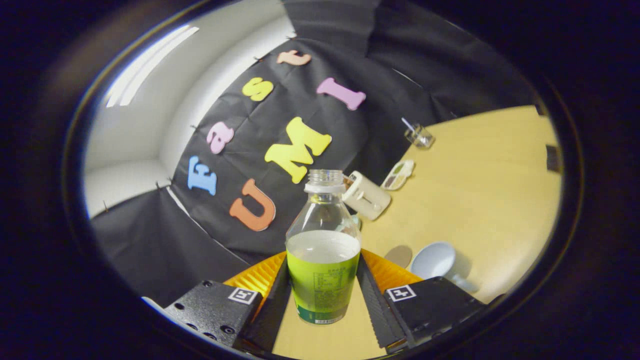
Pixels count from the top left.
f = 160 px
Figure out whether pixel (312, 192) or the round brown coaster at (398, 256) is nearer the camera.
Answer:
Pixel (312, 192).
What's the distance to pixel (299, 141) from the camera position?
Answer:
34.7 in.
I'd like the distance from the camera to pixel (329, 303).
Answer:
3.6 in.
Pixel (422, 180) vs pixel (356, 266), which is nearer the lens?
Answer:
Pixel (356, 266).
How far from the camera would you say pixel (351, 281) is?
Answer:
4.1 in.
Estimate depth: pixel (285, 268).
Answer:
4.2 in.
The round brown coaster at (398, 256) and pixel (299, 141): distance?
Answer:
31.4 in.
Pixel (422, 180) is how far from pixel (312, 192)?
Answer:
21.4 in.
